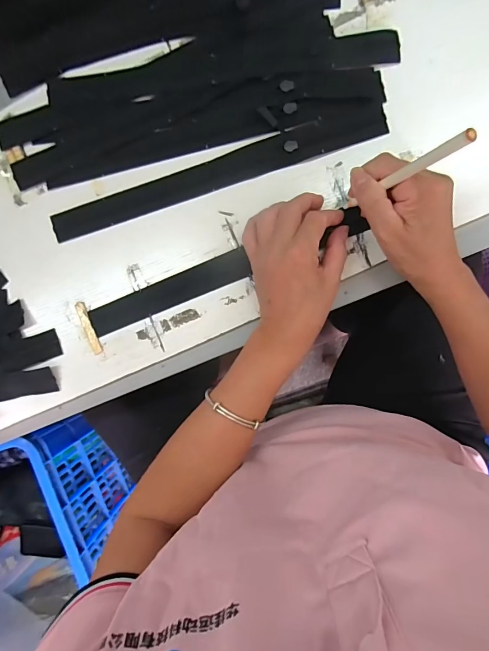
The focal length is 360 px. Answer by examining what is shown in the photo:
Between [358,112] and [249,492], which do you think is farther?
[358,112]

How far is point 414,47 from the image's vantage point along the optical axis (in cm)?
34.2

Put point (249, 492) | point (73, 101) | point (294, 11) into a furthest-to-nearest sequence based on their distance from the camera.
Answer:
point (73, 101) → point (294, 11) → point (249, 492)

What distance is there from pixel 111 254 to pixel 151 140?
0.407 ft

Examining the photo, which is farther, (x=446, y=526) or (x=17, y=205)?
(x=17, y=205)

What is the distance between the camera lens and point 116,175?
0.380 m

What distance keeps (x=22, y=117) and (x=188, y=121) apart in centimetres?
18.3

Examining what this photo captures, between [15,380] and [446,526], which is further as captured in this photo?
[15,380]

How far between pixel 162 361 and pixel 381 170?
0.278 m

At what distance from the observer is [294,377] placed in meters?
1.132

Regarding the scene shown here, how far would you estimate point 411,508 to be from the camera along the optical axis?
0.222 meters

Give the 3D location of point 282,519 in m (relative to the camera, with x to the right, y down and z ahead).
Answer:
(0.027, 0.136, 0.255)

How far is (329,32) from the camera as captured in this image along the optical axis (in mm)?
348

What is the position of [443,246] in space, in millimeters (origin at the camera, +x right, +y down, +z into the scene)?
(167, -66, 304)

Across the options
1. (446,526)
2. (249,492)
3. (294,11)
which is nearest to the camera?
(446,526)

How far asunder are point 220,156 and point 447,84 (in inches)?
8.84

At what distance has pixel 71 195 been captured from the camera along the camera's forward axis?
386 mm

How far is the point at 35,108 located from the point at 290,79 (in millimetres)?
270

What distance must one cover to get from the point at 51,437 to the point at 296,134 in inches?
23.84

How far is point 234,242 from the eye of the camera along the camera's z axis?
37.3cm

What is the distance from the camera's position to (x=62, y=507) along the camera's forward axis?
0.583 m

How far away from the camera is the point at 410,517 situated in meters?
0.218

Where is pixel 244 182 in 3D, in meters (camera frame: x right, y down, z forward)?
(0.000, -0.144, 0.366)
